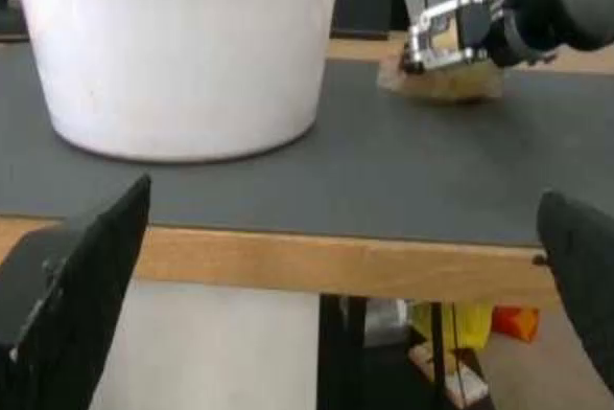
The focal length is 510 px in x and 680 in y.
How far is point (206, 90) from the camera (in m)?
0.301
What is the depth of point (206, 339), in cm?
109.0
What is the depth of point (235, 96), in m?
0.310
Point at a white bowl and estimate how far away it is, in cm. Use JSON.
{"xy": [176, 52], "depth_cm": 28.7}
